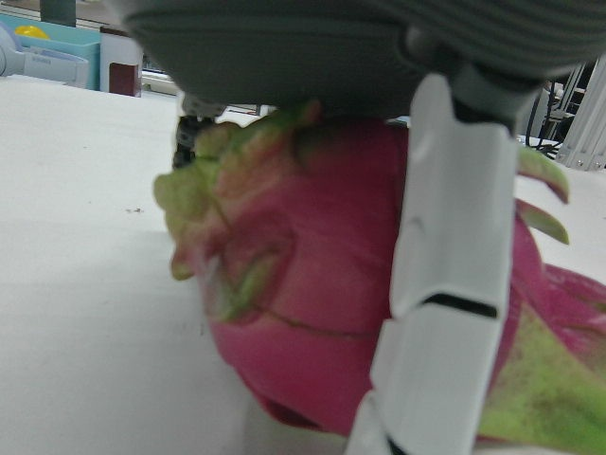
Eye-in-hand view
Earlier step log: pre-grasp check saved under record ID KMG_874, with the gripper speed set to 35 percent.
Prompt: Say which is more distant from the camera: the spot at pixel (154, 239) or the dragon fruit located at (322, 312).
Response: the spot at pixel (154, 239)

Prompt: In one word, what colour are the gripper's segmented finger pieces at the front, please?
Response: White

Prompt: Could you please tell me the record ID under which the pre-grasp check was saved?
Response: The pre-grasp check was saved under record ID KMG_874.

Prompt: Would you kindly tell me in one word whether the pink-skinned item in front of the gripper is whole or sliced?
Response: Whole

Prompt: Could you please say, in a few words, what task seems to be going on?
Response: Grasping a dragon fruit

